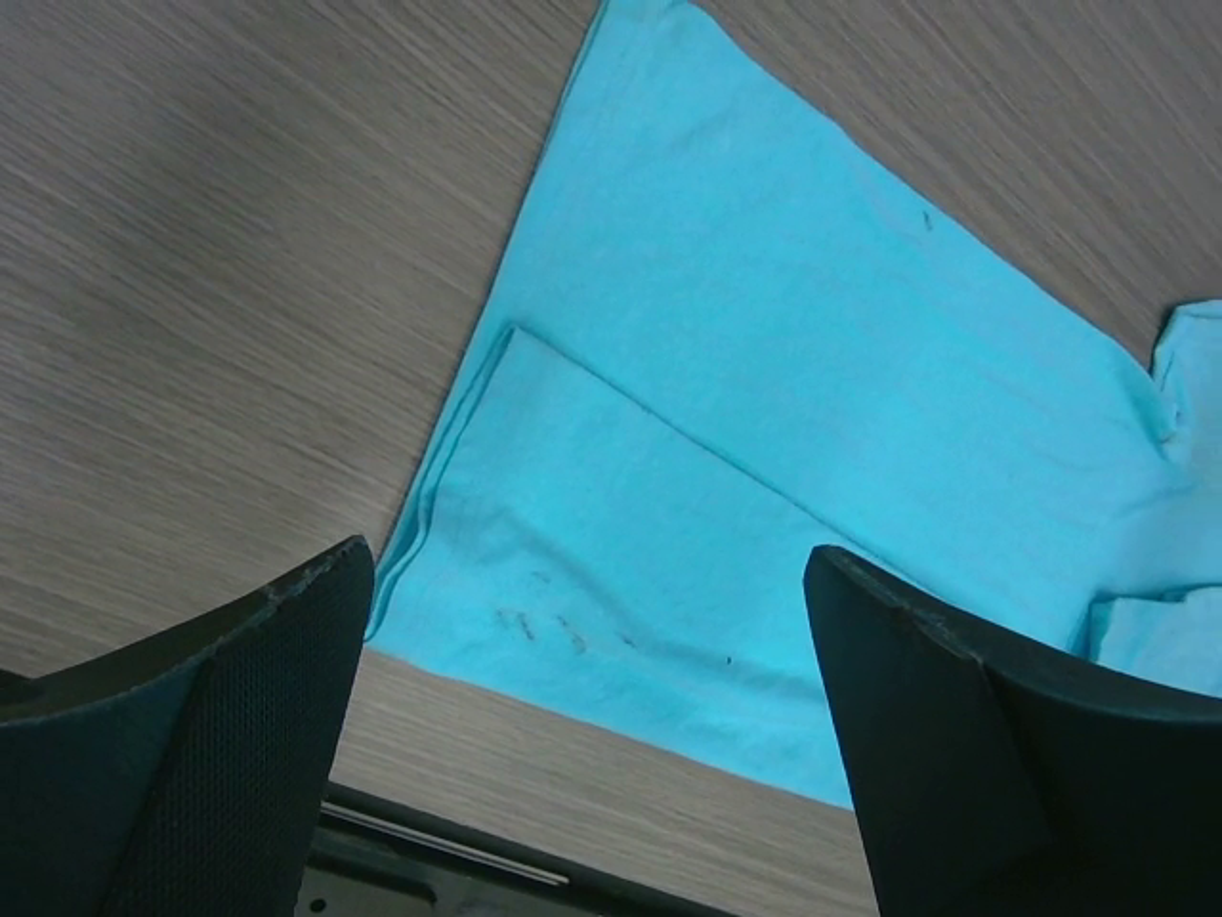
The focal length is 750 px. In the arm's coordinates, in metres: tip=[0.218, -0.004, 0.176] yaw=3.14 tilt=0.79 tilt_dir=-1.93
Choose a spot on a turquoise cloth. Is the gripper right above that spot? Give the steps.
Turquoise cloth: at (745, 358)
Spot straight below the gripper: (462, 449)
Error right in the picture ≈ 0.127 m
Error up in the picture ≈ 0.036 m
Picture right, in the arm's axes = (cos(yaw), sin(yaw)) = (cos(3.14), sin(3.14)) = (-1.000, 0.002)
Picture up, in the arm's axes = (-sin(yaw), cos(yaw)) = (-0.002, -1.000)
Move = error right · picture right + error up · picture up = 0.127 · (-1.000, 0.002) + 0.036 · (-0.002, -1.000) = (-0.127, -0.036) m
Goal = tip + move = (0.218, -0.004) + (-0.127, -0.036) = (0.091, -0.040) m
Length of the move = √((-0.127)² + (-0.036)²) = 0.132 m
Lined up (within 0.02 m)? 0.132 ≥ 0.02, so no
